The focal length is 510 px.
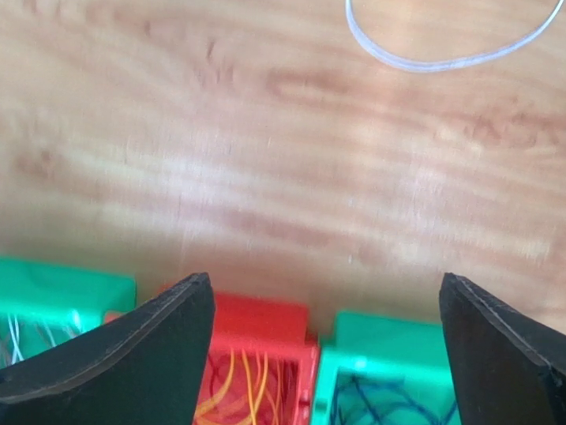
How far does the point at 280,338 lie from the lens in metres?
0.301

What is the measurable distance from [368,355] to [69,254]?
0.720 feet

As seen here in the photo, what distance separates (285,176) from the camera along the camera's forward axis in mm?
336

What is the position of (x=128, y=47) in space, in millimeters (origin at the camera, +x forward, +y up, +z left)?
(328, 102, 95)

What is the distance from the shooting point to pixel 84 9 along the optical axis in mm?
326

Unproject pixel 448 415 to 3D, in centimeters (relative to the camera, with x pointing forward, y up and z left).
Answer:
(35.6, -14.7, -12.1)

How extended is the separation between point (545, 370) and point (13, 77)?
14.06 inches

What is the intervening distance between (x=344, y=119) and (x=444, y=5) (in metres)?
0.090

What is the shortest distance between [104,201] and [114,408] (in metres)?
0.286

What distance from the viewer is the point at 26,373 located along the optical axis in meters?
0.083

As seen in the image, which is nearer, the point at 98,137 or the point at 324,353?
the point at 324,353

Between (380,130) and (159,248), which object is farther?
(159,248)

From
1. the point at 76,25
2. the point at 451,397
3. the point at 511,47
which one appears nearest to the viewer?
the point at 511,47

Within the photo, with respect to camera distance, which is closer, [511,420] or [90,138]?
[511,420]

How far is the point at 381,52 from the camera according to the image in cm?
31.2

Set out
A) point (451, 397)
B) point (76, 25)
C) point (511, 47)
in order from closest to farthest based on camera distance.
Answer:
point (511, 47)
point (76, 25)
point (451, 397)

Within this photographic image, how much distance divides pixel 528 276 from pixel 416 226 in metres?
0.086

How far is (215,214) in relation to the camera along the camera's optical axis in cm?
34.7

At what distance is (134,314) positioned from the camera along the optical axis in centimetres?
11.4

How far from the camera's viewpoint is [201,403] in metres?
0.335

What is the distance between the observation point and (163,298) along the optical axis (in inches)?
4.94

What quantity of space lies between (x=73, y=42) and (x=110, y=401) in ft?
0.985

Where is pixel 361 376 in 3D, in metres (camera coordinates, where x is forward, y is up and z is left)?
(0.360, -0.118, -0.058)
